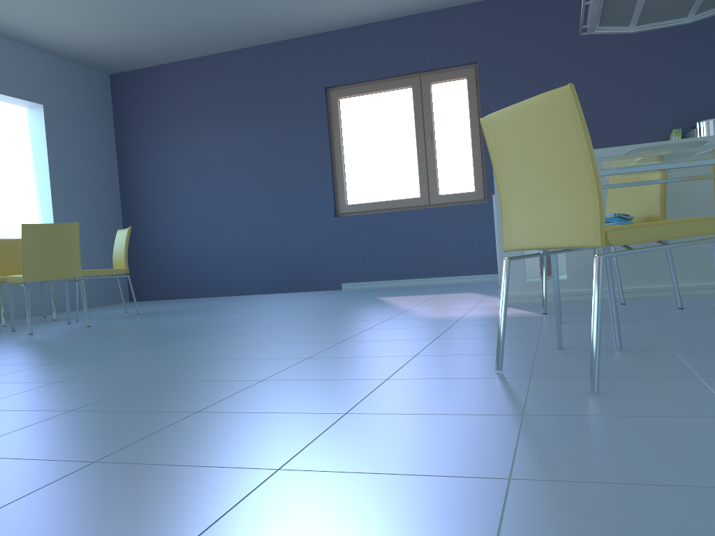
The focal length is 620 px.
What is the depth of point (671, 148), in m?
1.94
